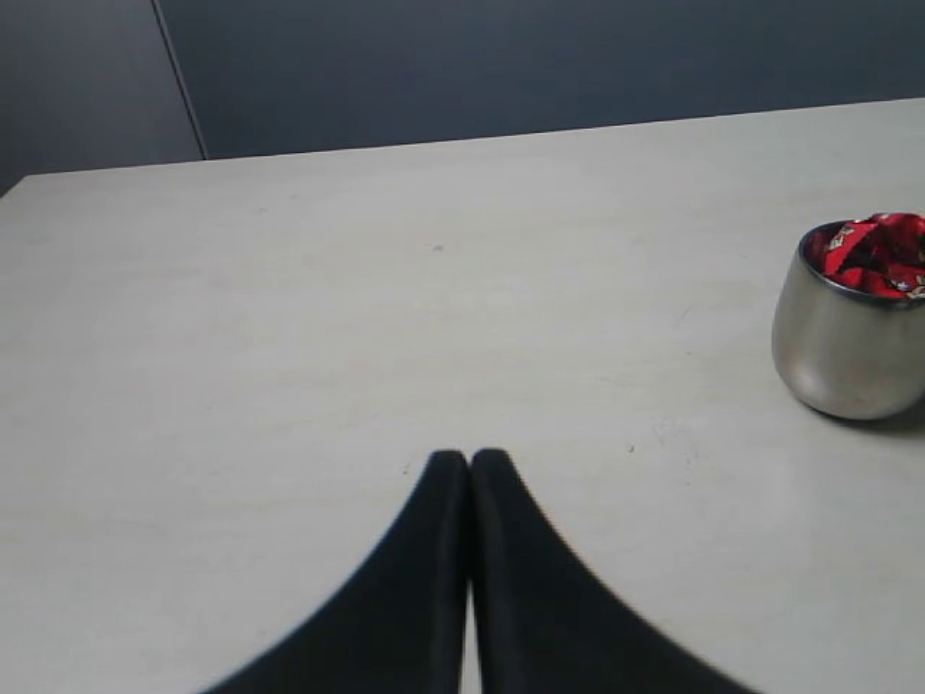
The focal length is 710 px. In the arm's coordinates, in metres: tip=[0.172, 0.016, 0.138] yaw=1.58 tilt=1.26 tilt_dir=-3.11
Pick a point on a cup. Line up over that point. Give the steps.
Cup: at (846, 349)
Where the gripper would land: below the image
Offset right in the image ≈ 0.172 m
Offset up in the image ≈ 0.180 m
Image right, in the arm's axes = (cos(yaw), sin(yaw)) = (cos(1.58), sin(1.58)) = (-0.009, 1.000)
Image up, in the arm's axes = (-sin(yaw), cos(yaw)) = (-1.000, -0.009)
Move = offset right × image right + offset up × image up = 0.172 × (-0.009, 1.000) + 0.180 × (-1.000, -0.009) = (-0.182, 0.170) m
New position = tip + move = (0.172, 0.016) + (-0.182, 0.170) = (-0.010, 0.186) m
Distance to move = √((-0.182)² + 0.170²) = 0.249 m
Lined up before moving (within 0.02 m)? 0.249 ≥ 0.02, so no
